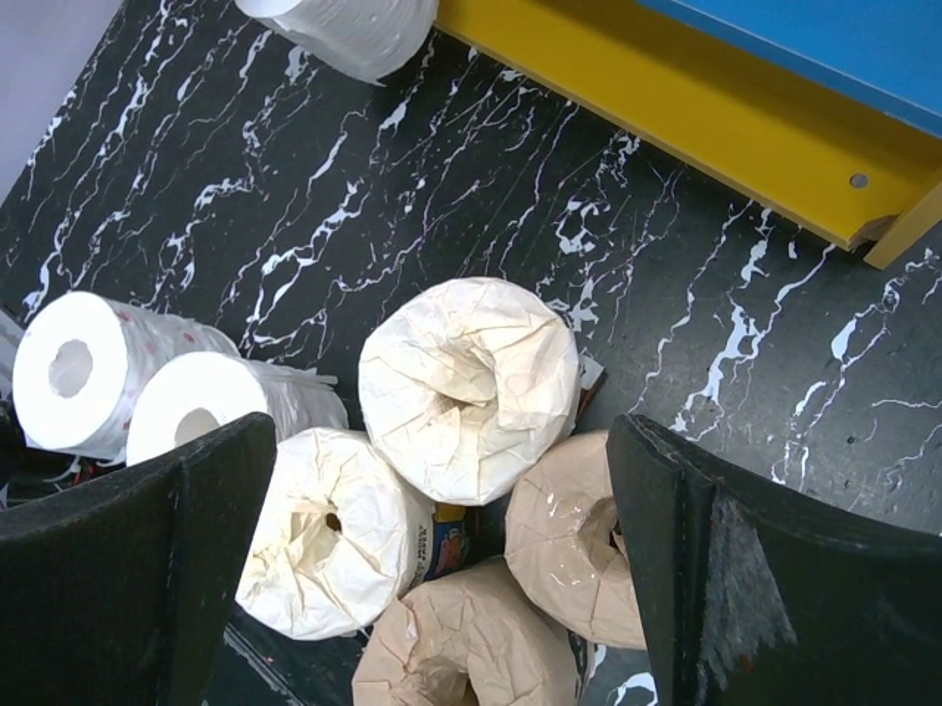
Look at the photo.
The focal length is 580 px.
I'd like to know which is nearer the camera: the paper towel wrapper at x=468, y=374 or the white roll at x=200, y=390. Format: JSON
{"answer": "paper towel wrapper"}
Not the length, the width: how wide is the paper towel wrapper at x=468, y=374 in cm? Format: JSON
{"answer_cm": 11.0}
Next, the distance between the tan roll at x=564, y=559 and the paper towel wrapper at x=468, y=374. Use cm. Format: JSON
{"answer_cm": 10.3}
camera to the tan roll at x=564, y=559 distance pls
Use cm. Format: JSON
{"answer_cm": 26.8}
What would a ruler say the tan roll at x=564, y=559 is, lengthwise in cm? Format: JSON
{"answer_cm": 8.3}
